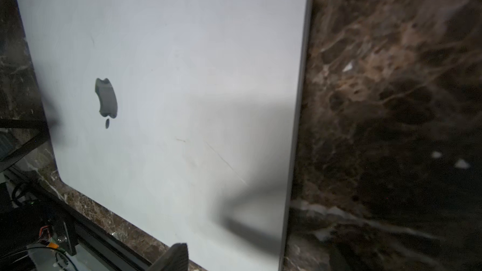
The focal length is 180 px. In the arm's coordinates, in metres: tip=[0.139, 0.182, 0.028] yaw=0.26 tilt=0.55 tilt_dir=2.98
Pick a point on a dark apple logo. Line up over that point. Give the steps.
Dark apple logo: at (105, 92)
Spot straight below the gripper: (270, 232)
Gap right in the picture ≈ -0.141 m
Gap up in the picture ≈ 0.077 m
Picture right, in the arm's axes = (cos(yaw), sin(yaw)) = (cos(0.26), sin(0.26)) = (0.966, 0.257)
Picture up, in the arm's axes = (-sin(yaw), cos(yaw)) = (-0.257, 0.966)
Move = gap right × picture right + gap up × picture up = -0.141 × (0.966, 0.257) + 0.077 × (-0.257, 0.966) = (-0.156, 0.038) m
New position = tip + move = (0.139, 0.182) + (-0.156, 0.038) = (-0.017, 0.220) m
Distance to move = √((-0.156)² + 0.038²) = 0.161 m
Lined up already (within 0.02 m)? 0.161 ≥ 0.02, so no
